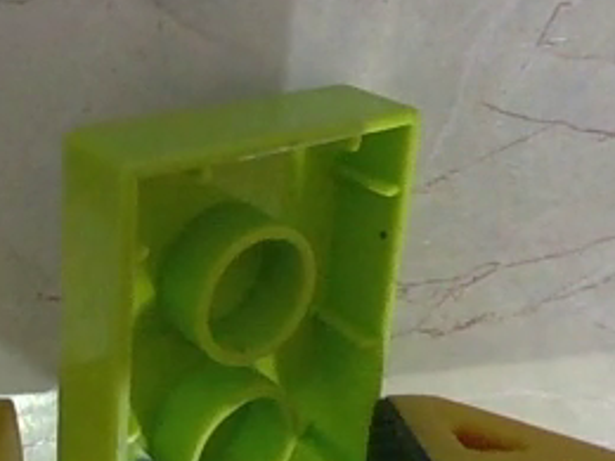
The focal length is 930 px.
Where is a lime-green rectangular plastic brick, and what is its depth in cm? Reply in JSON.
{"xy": [232, 235], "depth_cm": 7.6}
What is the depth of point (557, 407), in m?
0.107
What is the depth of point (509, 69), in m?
0.094
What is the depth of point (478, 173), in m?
0.097
